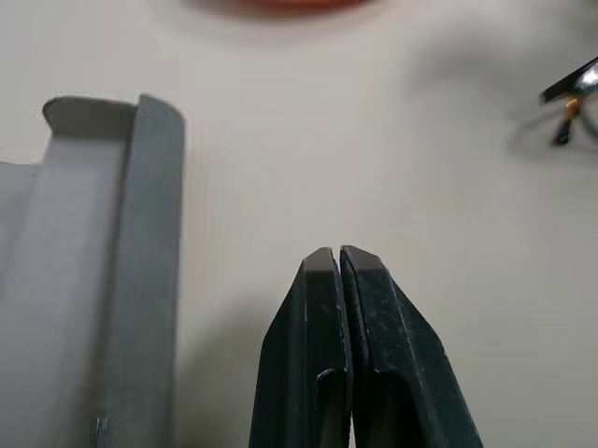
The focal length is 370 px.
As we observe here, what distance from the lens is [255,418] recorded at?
0.056 m

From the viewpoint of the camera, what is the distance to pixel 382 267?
78mm

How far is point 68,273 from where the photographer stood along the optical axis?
0.115 meters

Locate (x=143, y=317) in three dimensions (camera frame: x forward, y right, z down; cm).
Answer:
(9.1, -3.9, 2.3)

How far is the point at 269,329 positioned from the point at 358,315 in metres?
0.017

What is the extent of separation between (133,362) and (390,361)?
0.194 feet

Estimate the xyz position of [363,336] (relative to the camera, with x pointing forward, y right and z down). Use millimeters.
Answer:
(63, 11, 19)

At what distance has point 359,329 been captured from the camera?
0.064m

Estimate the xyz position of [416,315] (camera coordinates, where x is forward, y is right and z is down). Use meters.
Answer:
(0.068, 0.022, 0.017)

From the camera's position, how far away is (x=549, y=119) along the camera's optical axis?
175 millimetres

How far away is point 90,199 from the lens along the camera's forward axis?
128mm

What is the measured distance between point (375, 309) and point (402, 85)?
0.161m

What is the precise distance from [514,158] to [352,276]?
13.1 cm

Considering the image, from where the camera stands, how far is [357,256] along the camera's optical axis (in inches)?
3.23

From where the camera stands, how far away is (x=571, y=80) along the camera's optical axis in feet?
0.508

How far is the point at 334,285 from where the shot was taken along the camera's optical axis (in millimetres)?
73

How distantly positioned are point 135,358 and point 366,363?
56mm

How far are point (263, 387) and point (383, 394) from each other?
1.9 cm
